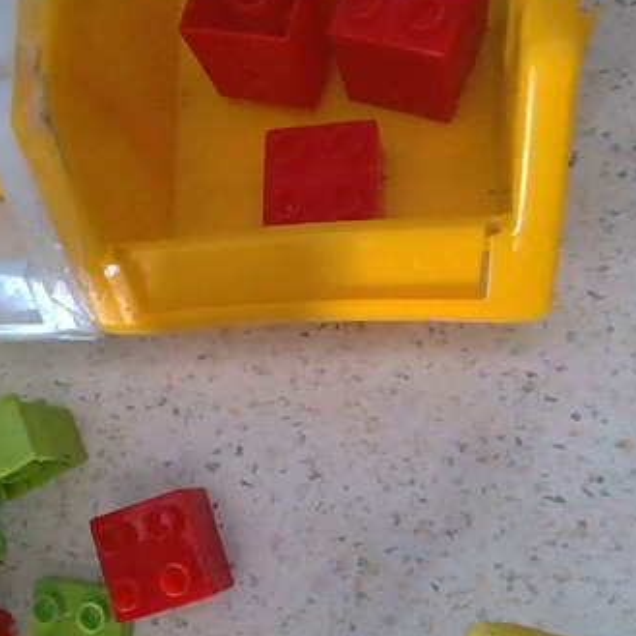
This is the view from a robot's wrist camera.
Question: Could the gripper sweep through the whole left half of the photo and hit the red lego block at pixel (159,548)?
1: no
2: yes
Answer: 2

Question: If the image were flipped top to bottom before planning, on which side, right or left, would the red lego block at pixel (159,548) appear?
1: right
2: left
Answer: 2

